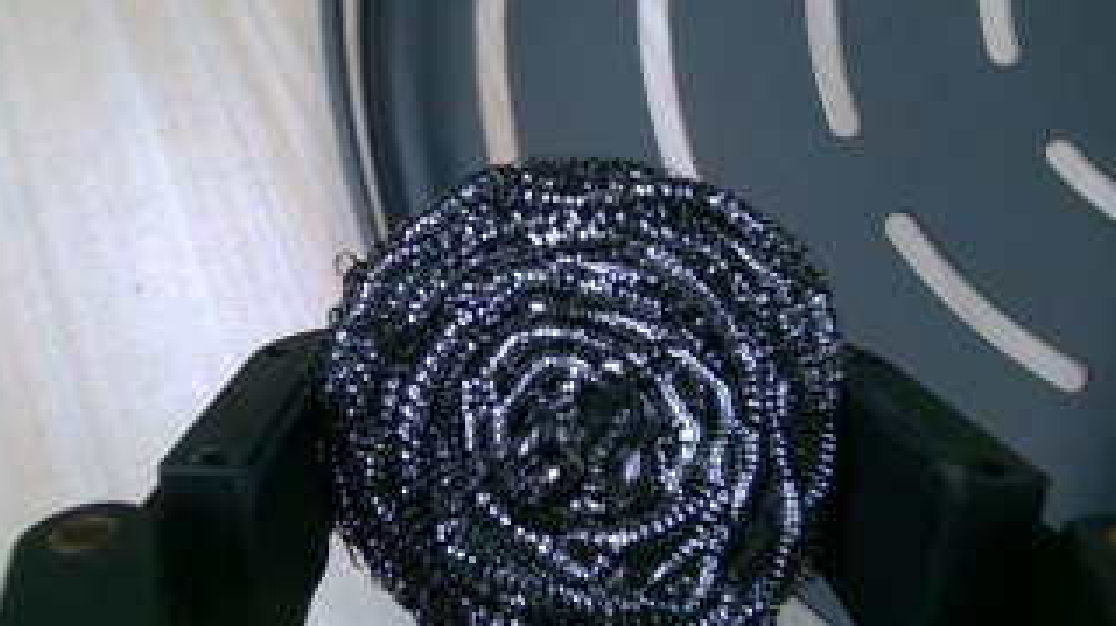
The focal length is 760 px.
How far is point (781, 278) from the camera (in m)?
0.070
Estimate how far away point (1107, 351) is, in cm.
17.0
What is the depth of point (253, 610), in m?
0.065
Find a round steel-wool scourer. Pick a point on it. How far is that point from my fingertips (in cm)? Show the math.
Where the fingertips would meet: at (545, 369), depth: about 11.2 cm
Round steel-wool scourer: at (585, 358), depth: about 6.8 cm
Forward = object depth - fingertip depth = 6.8 - 11.2 = -4.4 cm
Right of the fingertips: about 0.0 cm
Down from the fingertips: about -0.3 cm
Distance = sqrt(forward^2 + right^2 + down^2) = sqrt((-4.4)^2 + 0.0^2 + (-0.3)^2) = 4.4 cm
